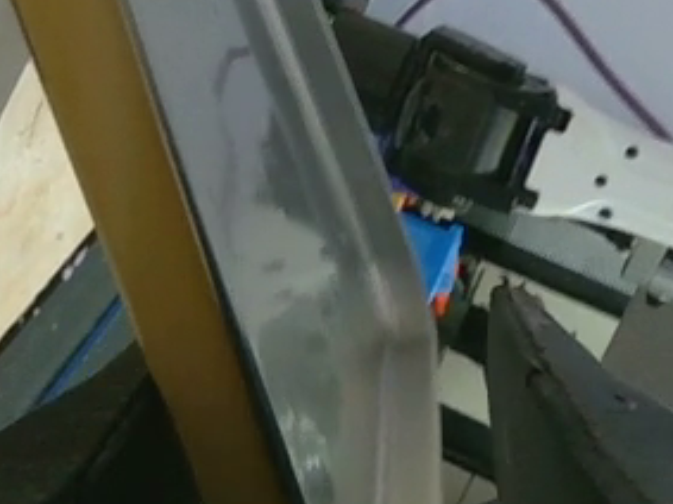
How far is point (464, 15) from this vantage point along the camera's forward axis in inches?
35.59

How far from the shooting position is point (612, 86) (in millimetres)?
893

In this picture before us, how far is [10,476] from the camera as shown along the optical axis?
0.08 m

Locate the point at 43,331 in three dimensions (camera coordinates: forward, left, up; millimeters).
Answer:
(428, 120, -32)

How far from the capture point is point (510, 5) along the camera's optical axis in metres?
0.88

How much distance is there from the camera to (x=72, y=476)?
83mm

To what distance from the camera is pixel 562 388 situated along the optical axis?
0.10m

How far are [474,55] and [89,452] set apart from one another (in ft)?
1.57

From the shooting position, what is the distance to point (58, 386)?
0.46 metres

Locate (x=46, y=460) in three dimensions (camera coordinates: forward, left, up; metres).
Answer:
(0.086, 0.024, -0.017)

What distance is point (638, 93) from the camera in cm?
88.9

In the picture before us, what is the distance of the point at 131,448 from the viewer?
89 millimetres

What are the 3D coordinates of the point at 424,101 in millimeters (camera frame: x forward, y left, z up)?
(543, -47, 81)
